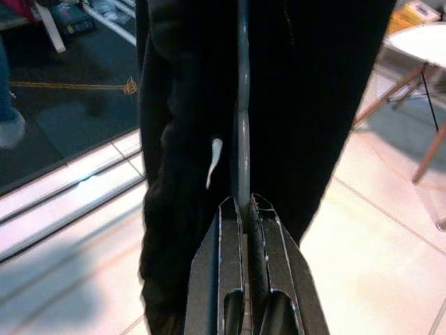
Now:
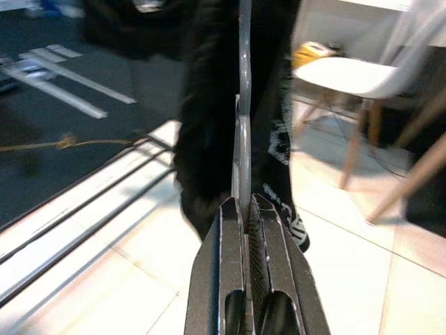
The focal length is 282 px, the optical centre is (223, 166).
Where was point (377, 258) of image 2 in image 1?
[440, 268]
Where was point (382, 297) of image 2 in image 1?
[436, 312]
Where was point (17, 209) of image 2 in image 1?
[83, 144]
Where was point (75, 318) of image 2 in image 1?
[120, 254]
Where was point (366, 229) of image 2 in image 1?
[433, 233]
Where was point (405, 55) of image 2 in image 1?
out of view
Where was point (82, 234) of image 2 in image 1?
[135, 179]
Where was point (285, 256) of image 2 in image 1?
on the gripper
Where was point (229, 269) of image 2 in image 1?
on the gripper
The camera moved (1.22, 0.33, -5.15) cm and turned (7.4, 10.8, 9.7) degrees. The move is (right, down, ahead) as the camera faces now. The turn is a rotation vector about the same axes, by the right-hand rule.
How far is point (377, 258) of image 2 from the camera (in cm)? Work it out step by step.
In image 1: (440, 268)
Lens distortion: small
Corrected for the turn = (440, 268) rotated by (-7.4, -10.8, -9.7) degrees = (388, 264)
Disparity in x = 388 - 377 = 11 px
Pixels from centre = 388 - 223 = 165 px
Depth = (focal length * move right - pixels from centre * move ahead) / disparity = (282 * 1.22 - 165 * (-5.15)) / 11 = (344.04 - (-849.75)) / 11 = 1193.79 / 11 = 108.5 cm
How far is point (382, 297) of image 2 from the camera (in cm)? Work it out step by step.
In image 1: (436, 312)
Lens distortion: small
Corrected for the turn = (436, 312) rotated by (-7.4, -10.8, -9.7) degrees = (395, 307)
Disparity in x = 395 - 382 = 13 px
Pixels from centre = 395 - 223 = 172 px
Depth = (focal length * move right - pixels from centre * move ahead) / disparity = (282 * 1.22 - 172 * (-5.15)) / 13 = (344.04 - (-885.8)) / 13 = 1229.84 / 13 = 94.6 cm
